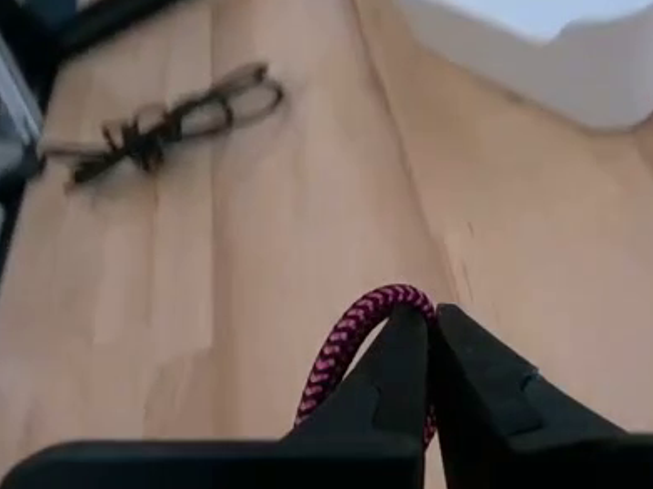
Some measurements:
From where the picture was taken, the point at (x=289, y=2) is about 0.470m away.
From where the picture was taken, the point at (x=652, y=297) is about 0.217m away.
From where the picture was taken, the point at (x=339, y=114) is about 0.364m away.
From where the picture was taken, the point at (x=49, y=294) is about 0.394m away.
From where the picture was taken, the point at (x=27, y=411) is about 0.343m away.
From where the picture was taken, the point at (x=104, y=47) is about 0.580m away.
